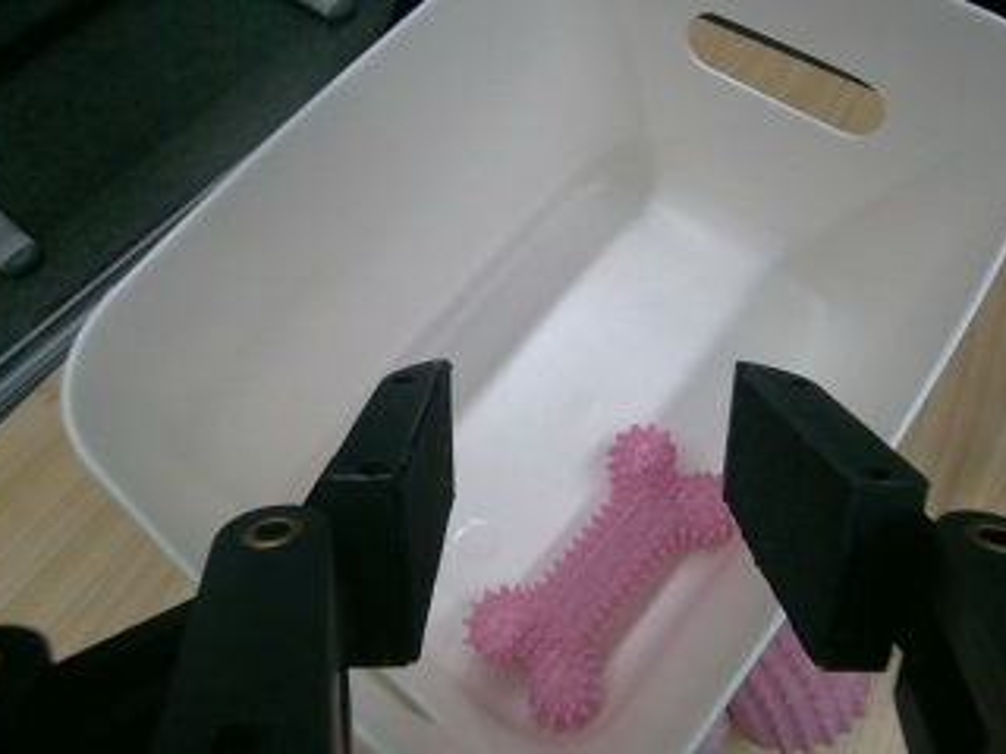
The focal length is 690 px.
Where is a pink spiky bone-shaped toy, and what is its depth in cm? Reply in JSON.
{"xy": [536, 623], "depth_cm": 25.4}
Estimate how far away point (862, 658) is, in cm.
7.7
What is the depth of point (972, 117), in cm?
22.3
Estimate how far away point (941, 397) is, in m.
0.311
